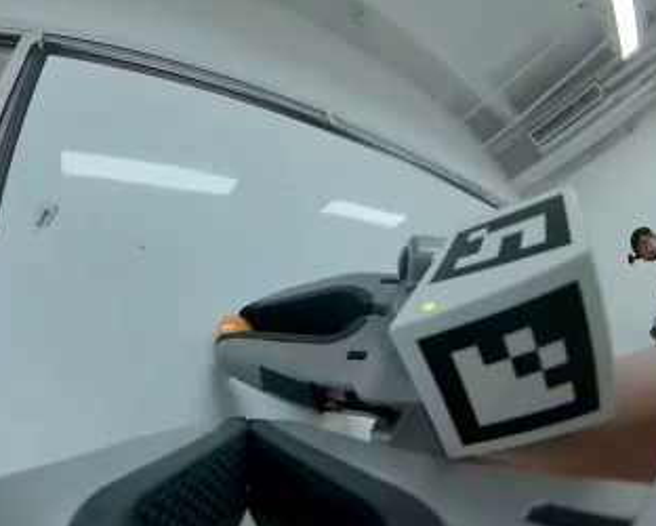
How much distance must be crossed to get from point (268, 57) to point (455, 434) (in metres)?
1.545

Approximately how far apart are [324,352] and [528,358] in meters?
0.091

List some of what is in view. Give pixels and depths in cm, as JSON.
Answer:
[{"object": "magnet", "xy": [236, 325], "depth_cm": 20.6}]

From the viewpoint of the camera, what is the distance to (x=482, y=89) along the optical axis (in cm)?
287.2

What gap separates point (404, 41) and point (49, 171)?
275.8cm

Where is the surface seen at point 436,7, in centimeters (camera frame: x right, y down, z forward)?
(89.2, -185.0, 201.0)

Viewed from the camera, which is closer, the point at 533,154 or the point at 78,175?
the point at 78,175

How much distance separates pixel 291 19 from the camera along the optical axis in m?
1.690

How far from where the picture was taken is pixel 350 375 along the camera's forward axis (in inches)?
5.46

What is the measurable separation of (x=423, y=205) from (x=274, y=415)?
0.453 m

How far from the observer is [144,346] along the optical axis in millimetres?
175

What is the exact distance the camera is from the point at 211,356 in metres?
0.203

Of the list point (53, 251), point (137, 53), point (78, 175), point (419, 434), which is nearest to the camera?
point (419, 434)

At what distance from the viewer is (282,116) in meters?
0.397

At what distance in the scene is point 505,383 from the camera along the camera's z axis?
0.321 ft

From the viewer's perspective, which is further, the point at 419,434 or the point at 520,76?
the point at 520,76

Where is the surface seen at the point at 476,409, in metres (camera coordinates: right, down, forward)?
(0.052, 0.049, 0.104)

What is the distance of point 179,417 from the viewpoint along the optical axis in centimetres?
17.2
